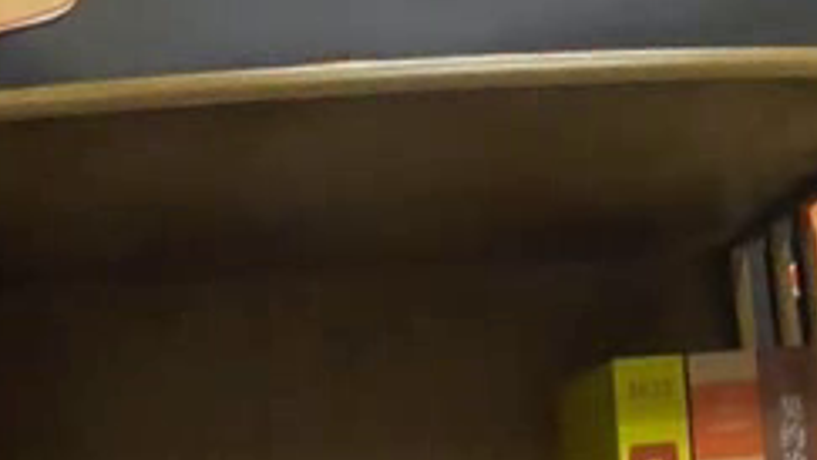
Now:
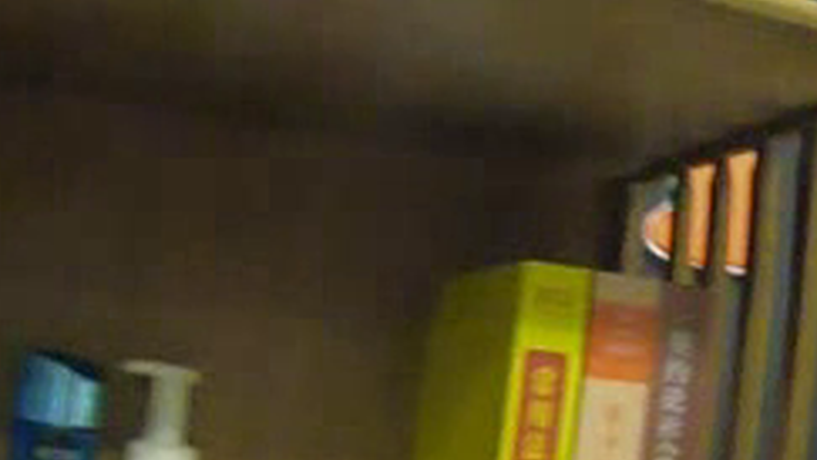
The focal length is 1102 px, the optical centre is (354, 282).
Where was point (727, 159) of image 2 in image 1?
[806, 208]
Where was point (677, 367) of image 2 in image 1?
[792, 432]
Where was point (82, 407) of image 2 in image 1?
out of view
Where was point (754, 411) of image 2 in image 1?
out of view
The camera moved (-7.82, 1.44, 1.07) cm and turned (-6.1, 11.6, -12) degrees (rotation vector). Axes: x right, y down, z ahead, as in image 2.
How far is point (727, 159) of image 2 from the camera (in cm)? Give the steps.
Same point in image 1: (806, 208)
Lens distortion: too large to triangulate
Depth by eye ≈ 65.3 cm
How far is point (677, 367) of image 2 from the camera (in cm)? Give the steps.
Same point in image 1: (792, 432)
Lens distortion: too large to triangulate
Depth by eye ≈ 60.8 cm
